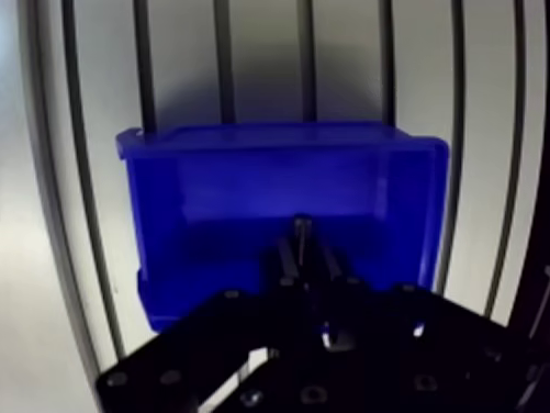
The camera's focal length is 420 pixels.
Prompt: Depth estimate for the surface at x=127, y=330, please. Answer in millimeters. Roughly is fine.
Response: 301 mm

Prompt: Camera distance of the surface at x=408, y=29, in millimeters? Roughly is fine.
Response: 236 mm

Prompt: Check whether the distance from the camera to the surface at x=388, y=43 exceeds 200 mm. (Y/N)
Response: Y

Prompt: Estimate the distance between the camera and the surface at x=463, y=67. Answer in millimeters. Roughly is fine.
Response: 247 mm

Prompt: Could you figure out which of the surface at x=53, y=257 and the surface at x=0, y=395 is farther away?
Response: The surface at x=0, y=395

